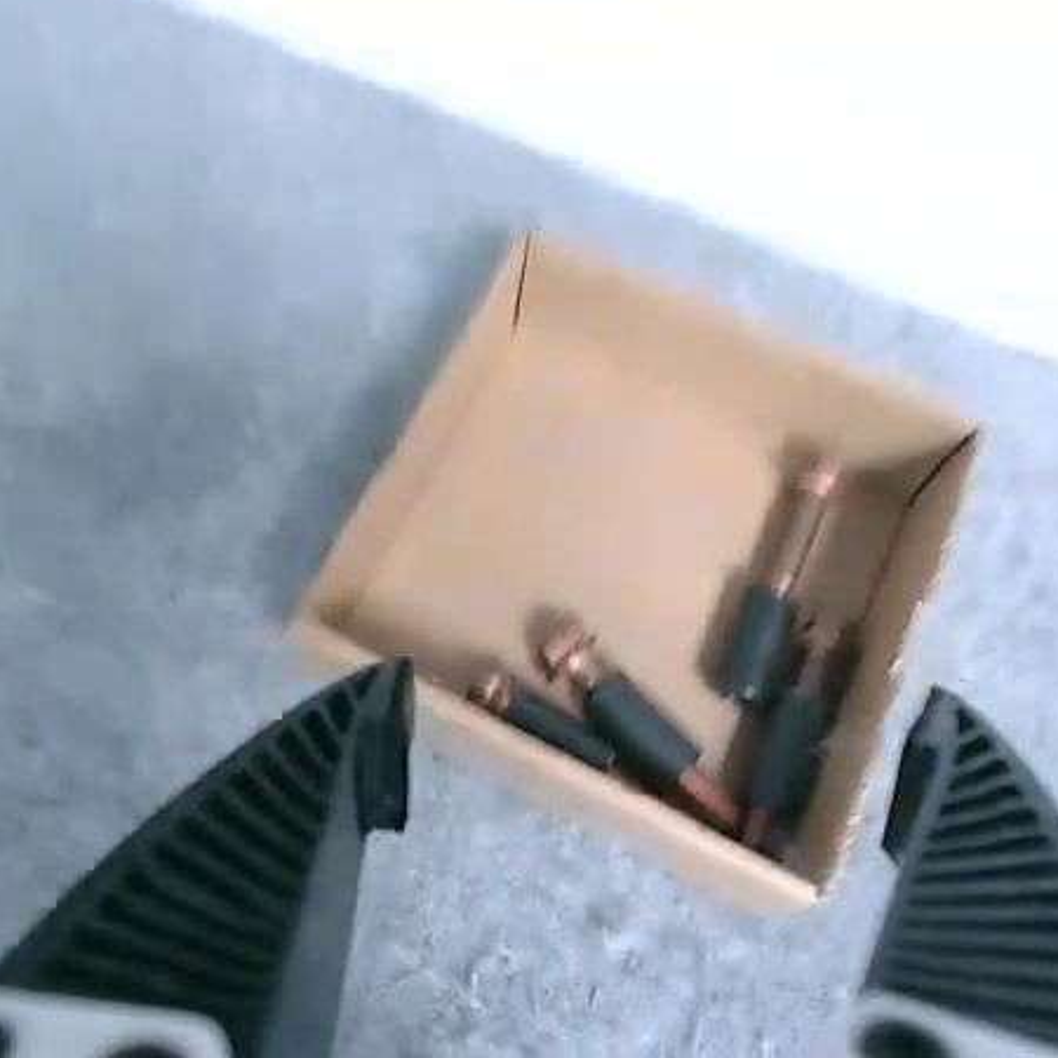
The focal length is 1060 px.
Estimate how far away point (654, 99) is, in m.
0.382
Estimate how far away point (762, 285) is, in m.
0.399
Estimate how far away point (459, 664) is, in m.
0.331
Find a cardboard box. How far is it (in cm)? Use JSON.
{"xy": [593, 457], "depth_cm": 36.3}
